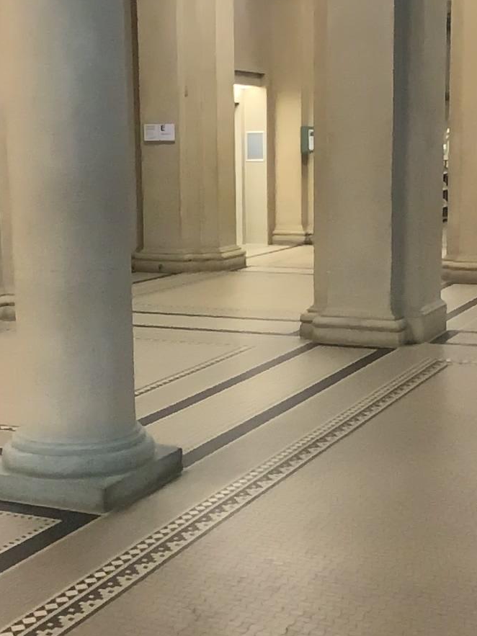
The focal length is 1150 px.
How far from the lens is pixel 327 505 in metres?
4.88

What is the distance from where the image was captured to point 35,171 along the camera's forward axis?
493 cm

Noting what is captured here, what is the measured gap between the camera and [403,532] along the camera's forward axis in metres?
4.52

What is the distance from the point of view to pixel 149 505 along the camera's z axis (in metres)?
4.95

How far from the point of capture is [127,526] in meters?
4.69

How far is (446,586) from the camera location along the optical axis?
3.98 m

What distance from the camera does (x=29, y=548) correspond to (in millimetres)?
4443
